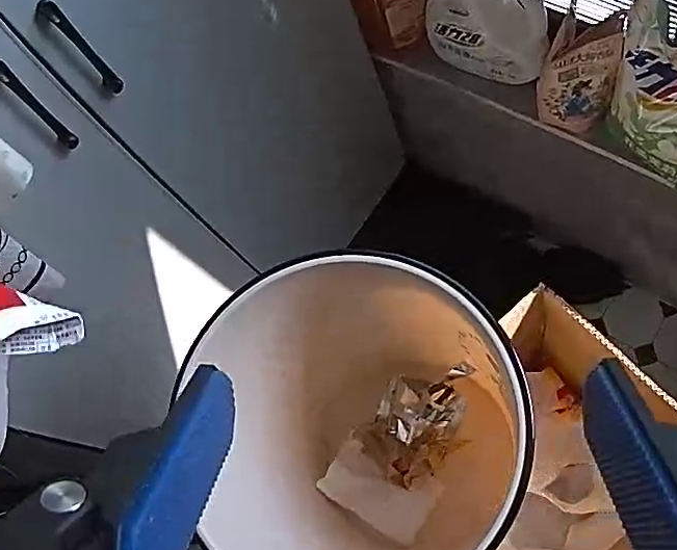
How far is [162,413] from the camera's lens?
0.891 m

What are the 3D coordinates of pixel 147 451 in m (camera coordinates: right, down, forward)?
(-0.031, 0.028, 0.096)

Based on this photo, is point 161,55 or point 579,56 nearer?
point 161,55

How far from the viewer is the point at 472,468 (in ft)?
1.875

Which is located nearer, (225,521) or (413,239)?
(225,521)

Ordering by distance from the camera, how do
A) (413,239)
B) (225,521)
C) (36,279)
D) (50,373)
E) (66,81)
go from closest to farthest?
(225,521) < (66,81) < (36,279) < (50,373) < (413,239)

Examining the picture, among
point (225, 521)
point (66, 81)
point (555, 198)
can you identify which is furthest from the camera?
point (555, 198)

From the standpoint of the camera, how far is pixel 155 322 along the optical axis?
78.0 cm

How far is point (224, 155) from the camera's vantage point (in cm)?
72.7

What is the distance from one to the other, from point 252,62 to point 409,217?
54.2cm

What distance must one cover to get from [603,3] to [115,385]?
0.778 meters

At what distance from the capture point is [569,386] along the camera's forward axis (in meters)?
0.780

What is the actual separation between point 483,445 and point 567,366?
9.28 inches

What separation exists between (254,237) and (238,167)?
0.130m

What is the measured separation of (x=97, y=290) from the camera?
0.666 m

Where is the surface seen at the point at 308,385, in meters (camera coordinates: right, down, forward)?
(-0.028, 0.098, 0.566)

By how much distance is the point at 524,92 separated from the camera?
798 millimetres

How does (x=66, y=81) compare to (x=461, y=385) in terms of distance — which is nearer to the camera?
(x=66, y=81)

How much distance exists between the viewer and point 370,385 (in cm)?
61.9

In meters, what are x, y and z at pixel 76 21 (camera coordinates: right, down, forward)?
(-0.225, -0.205, 0.475)

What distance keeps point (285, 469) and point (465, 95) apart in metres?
0.550

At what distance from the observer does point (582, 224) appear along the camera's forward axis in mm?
965

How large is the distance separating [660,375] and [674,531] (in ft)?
3.400
